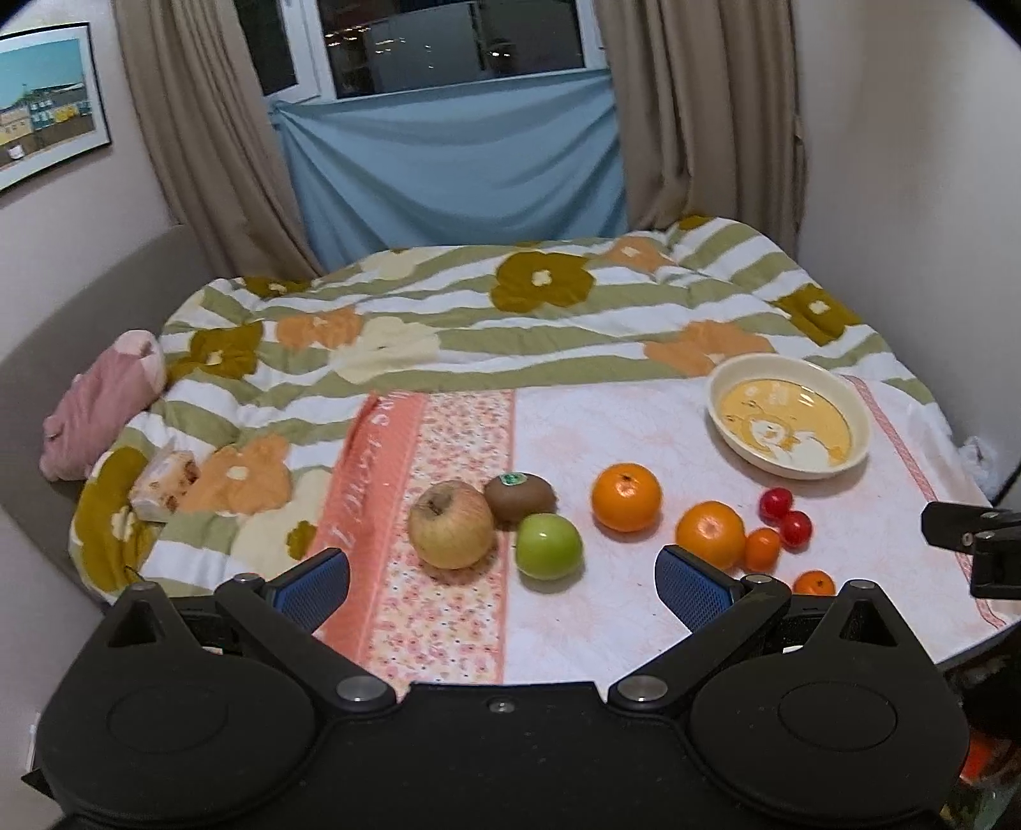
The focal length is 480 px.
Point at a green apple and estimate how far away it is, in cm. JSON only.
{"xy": [547, 551], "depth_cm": 35.4}
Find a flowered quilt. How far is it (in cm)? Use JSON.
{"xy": [274, 364], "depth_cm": 103.5}
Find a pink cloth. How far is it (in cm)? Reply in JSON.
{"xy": [126, 378], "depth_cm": 79.3}
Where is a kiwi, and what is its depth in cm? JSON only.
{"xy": [515, 497], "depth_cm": 40.5}
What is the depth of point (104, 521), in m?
0.654
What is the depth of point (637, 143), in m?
1.187
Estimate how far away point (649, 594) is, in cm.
35.4
